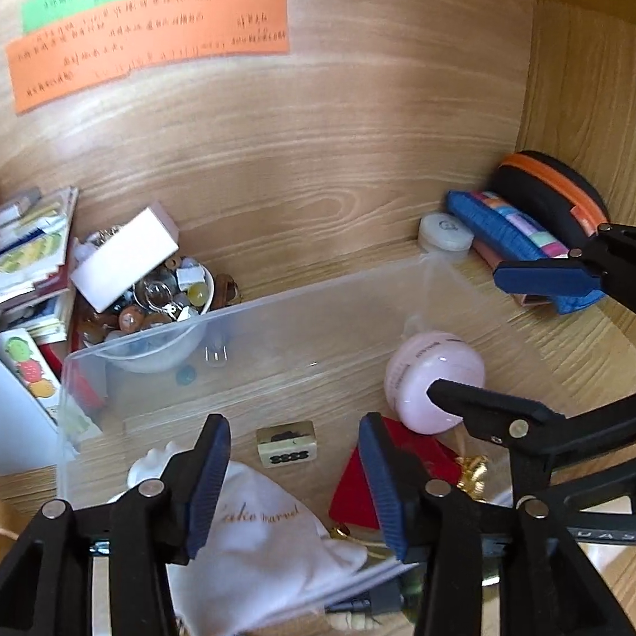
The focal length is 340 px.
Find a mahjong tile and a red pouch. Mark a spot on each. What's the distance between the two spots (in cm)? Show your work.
Mahjong tile: pixel (286, 445), depth ≈ 18.8 cm
Red pouch: pixel (353, 492), depth ≈ 17.9 cm
Gap across the image ≈ 4.6 cm
Depth gap = 18.8 - 17.9 = 0.9 cm
Straight-line distance = √(gap across the image² + depth gap²) = √(4.6² + 0.9²) = 4.7 cm
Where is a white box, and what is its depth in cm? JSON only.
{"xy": [126, 260], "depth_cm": 19.5}
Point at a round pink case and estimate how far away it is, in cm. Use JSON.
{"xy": [434, 358], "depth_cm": 17.9}
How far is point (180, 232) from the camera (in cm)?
27.1
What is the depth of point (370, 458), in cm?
10.2
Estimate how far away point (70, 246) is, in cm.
19.3
